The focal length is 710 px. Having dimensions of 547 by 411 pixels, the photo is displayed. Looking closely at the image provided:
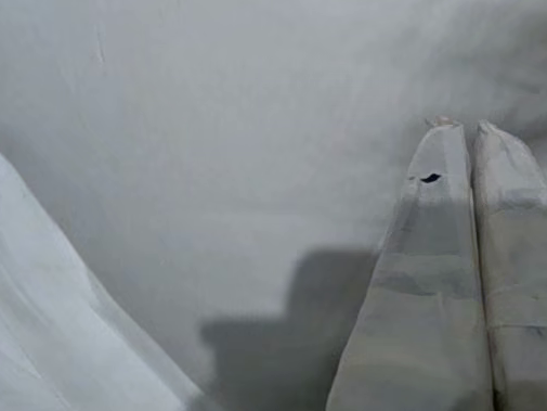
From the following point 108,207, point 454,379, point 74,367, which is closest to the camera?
point 454,379

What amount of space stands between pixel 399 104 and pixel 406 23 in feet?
0.053

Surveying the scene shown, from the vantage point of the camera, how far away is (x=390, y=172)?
14.5 cm

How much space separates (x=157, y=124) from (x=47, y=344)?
0.097m

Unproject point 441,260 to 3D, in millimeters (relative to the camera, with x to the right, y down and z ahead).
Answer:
(24, 8, 96)

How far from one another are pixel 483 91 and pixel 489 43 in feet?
0.034

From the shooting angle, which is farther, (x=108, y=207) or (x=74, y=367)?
(x=74, y=367)

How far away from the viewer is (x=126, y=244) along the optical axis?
0.175 meters

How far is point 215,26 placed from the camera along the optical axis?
0.470ft

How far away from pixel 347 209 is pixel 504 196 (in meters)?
0.046

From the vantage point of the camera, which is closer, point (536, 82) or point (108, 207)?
point (536, 82)

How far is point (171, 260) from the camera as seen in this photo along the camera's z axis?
0.167 metres

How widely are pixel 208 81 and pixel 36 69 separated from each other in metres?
0.046

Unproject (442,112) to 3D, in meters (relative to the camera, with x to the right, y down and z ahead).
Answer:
(0.035, -0.019, 0.140)

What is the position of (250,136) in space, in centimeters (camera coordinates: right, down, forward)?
(-0.4, -1.4, 14.7)

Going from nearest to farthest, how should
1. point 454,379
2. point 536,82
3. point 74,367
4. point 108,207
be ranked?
point 454,379 → point 536,82 → point 108,207 → point 74,367

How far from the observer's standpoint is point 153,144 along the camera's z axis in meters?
0.157

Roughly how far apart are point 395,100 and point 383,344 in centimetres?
6.6

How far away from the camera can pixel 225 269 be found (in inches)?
6.35

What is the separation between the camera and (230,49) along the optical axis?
0.470ft

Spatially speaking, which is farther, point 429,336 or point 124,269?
point 124,269

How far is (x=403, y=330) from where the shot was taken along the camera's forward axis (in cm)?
8.6

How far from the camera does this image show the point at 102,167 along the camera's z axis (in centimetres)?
16.8
